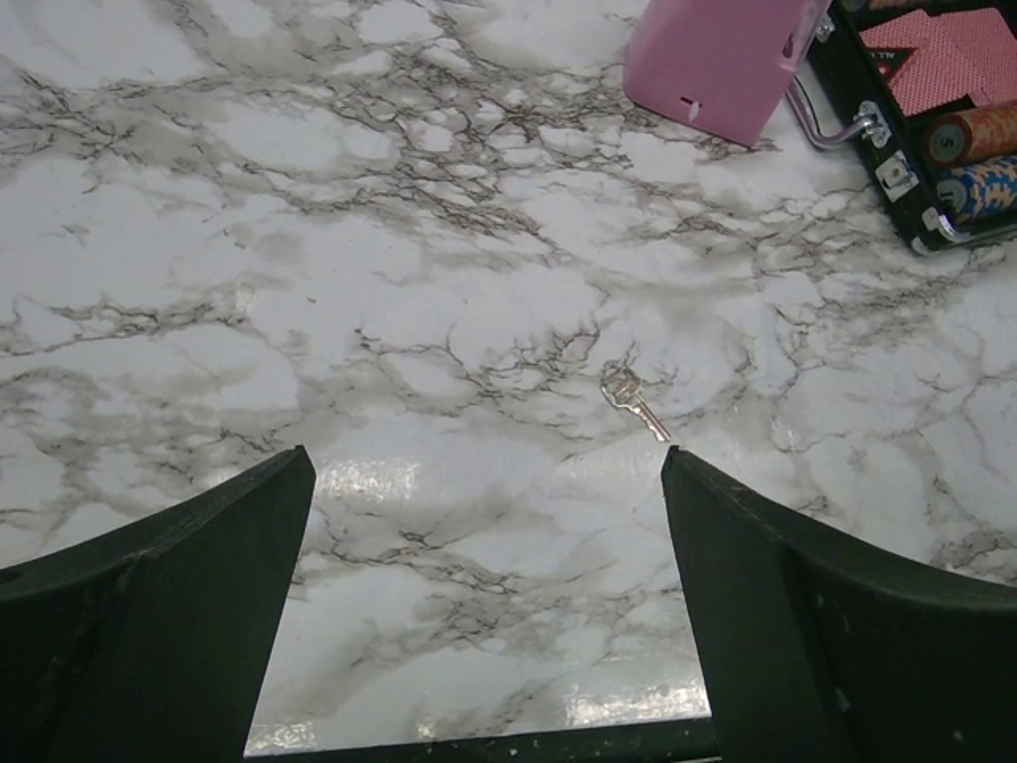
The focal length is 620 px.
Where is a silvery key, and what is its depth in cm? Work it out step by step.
Pixel: (636, 402)
Edge pixels: (605, 372), (669, 436)
Size in the image = sqrt((669 - 605)^2 + (436 - 372)^2) = 91 px
Physical size: about 5.5 cm
Depth = focal length * physical size / size in the image = 620 * 5.5 / 91 = 37.5 cm
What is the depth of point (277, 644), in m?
0.312
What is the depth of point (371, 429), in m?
0.351
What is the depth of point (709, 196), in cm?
44.0
